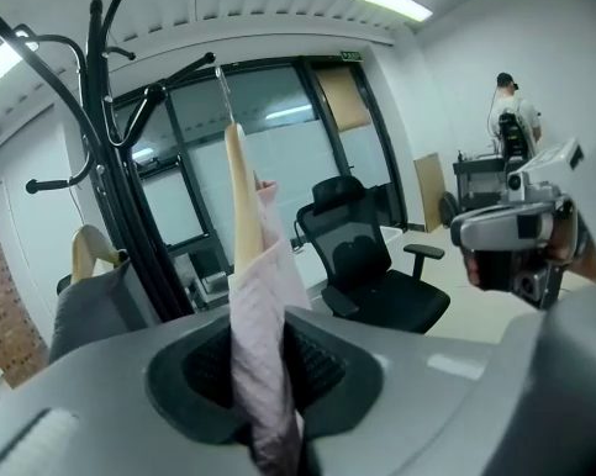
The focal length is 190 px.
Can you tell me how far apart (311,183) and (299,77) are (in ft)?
4.45

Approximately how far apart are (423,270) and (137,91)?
3.44 metres

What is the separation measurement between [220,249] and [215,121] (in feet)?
4.36

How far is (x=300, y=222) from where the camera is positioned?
3.596 feet

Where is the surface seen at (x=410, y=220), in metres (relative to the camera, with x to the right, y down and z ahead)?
(1.679, -0.234, 2.659)

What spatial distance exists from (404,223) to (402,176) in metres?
0.72

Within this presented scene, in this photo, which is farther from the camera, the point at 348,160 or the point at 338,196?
the point at 348,160

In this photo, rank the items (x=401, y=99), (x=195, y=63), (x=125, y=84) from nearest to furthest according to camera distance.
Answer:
(x=195, y=63) → (x=125, y=84) → (x=401, y=99)

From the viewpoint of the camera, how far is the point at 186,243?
1.56 meters

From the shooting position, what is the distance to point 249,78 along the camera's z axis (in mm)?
1590

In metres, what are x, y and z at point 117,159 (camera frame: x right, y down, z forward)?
(-0.219, -0.094, 0.150)

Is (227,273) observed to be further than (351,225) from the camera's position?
Yes

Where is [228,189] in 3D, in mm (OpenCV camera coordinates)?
(-670, -478, 1690)

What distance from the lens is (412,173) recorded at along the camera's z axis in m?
2.30

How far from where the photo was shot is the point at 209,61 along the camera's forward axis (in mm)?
216

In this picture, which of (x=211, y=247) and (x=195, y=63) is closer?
(x=195, y=63)

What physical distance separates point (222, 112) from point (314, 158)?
1116mm

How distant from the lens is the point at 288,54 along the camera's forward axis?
156.1 cm

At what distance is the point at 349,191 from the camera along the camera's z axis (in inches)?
43.74

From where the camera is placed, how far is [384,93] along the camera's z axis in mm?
1999

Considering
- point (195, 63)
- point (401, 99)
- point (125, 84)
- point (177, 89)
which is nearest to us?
point (195, 63)

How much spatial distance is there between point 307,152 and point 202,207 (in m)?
1.28

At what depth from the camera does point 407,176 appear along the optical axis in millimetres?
2384
